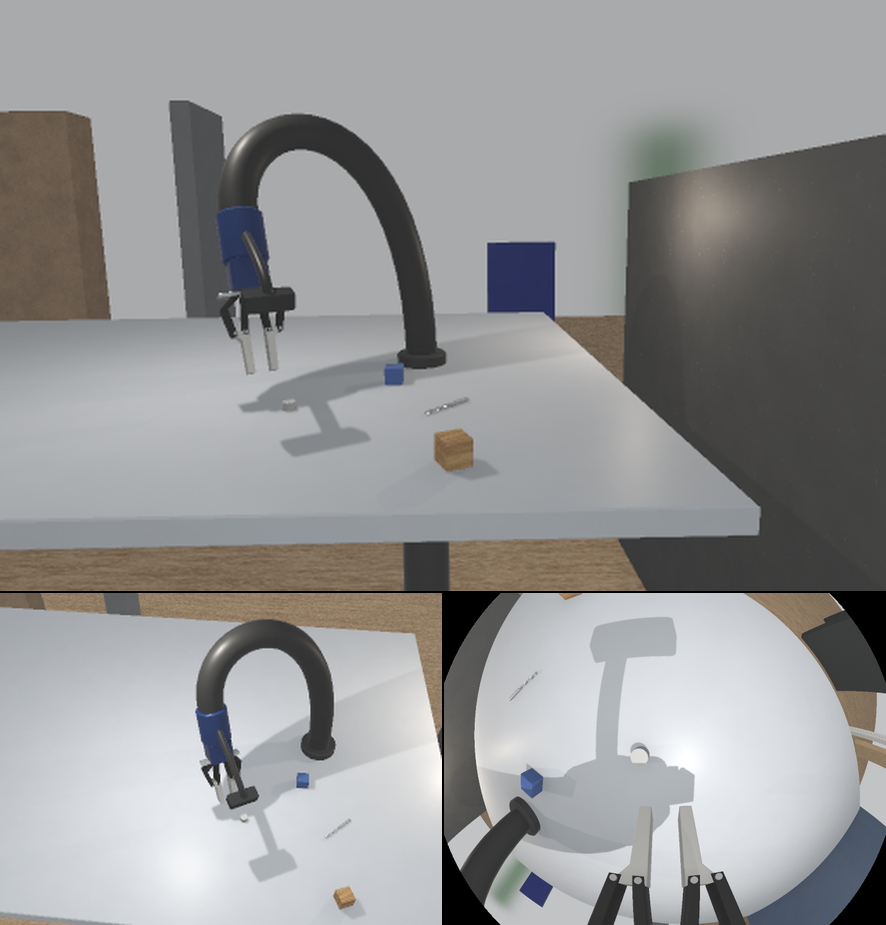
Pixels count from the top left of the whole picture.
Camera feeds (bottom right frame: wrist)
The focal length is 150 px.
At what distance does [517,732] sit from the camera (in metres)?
0.146

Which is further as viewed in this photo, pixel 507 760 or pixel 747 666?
pixel 507 760

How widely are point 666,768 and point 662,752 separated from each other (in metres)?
0.019

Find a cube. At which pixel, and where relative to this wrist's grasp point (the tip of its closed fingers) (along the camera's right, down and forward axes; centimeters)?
(531,782), offset (-18.7, -1.3, 2.4)

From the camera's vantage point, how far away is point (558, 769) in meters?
0.161

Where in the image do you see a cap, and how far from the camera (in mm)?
(640, 756), 142 mm

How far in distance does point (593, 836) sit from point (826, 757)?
0.440 metres

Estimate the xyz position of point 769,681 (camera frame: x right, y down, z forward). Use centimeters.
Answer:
(12.5, -9.4, 12.6)

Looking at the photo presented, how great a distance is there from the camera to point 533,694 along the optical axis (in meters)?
0.131

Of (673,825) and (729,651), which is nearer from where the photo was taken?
(729,651)

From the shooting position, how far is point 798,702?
0.129 meters

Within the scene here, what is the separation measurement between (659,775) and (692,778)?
3.7 centimetres

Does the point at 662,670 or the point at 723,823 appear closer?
the point at 662,670

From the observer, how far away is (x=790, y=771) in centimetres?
15.7

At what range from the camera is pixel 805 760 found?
15.2cm

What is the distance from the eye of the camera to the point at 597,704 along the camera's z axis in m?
0.139

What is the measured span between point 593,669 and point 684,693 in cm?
10.5

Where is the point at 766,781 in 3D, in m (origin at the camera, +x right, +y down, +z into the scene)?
(0.136, 0.030, 0.162)

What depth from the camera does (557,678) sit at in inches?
5.03
